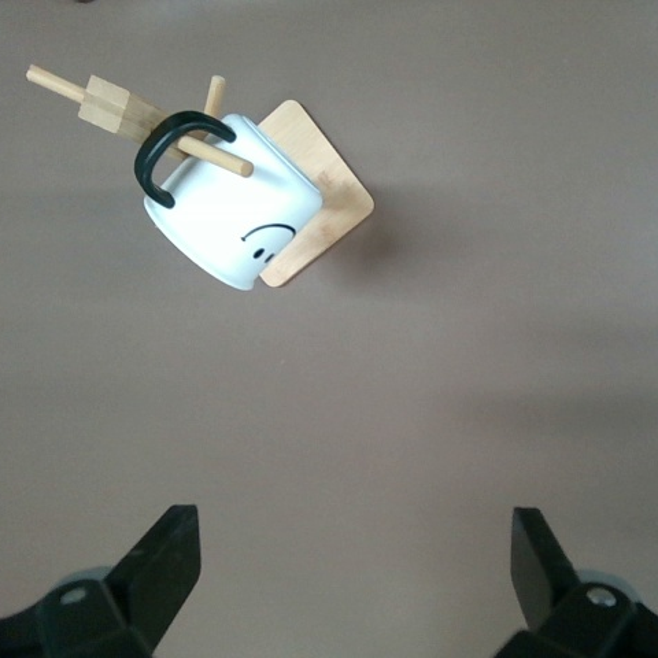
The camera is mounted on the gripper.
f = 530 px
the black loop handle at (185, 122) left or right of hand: left
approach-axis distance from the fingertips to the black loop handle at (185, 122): 16.4 centimeters
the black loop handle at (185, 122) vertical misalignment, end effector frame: up 17.4 centimeters
